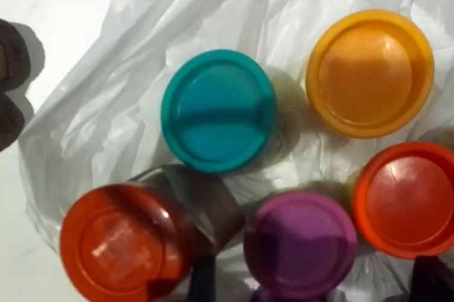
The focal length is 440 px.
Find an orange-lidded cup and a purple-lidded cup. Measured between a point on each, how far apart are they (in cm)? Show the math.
Orange-lidded cup: at (370, 66), depth: about 18.4 cm
Purple-lidded cup: at (300, 241), depth: about 19.9 cm
Offset across the image: about 7.8 cm
Depth offset = 19.9 - 18.4 = 1.5 cm
Total distance = sqrt(offset across the image^2 + depth offset^2) = sqrt(7.8^2 + 1.5^2) = 7.9 cm
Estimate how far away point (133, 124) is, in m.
0.213
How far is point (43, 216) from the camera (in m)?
0.197
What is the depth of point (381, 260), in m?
0.255
